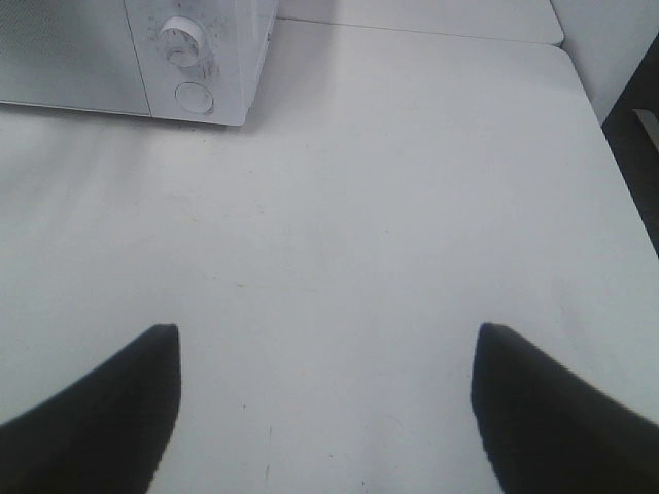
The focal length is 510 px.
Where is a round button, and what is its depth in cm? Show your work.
Pixel: (196, 98)
Edges: (176, 98), (212, 98)
Span in pixels = 212 - 176 = 36 px
Actual span ~ 3.5 cm
Depth = focal length * actual span / span in pixels = 510 * 3.5 / 36 = 49.6 cm
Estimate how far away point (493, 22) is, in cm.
72.1
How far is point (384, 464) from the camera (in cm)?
33.8
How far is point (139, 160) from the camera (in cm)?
50.2
